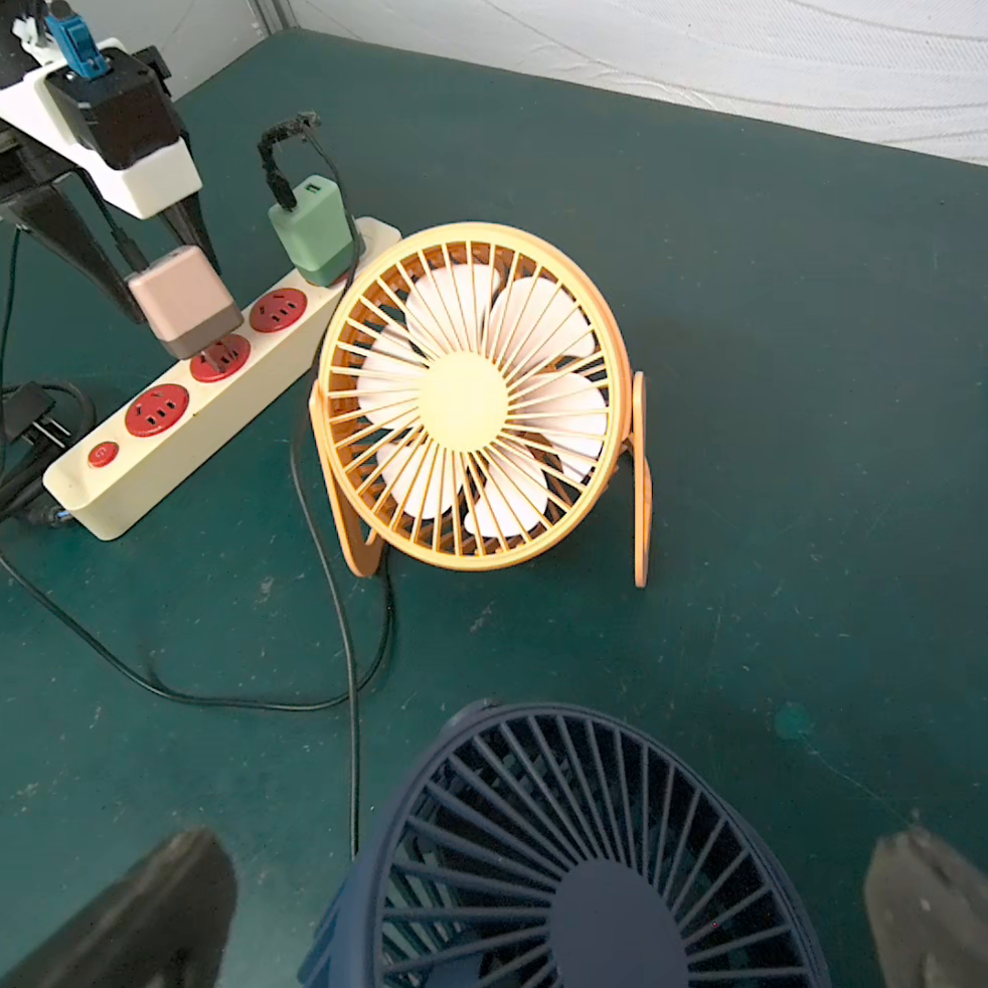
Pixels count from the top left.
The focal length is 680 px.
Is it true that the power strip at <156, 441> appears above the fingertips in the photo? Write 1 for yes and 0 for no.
1.
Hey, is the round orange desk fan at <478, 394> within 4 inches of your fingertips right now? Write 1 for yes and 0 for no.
0
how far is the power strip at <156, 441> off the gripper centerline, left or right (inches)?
Should be 8.5 inches left.
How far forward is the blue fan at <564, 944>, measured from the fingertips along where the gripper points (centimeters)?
3.6 centimeters along the approach axis.
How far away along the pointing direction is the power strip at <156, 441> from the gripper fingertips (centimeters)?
I'd say 29.0 centimeters.
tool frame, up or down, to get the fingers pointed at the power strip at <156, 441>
It's down.
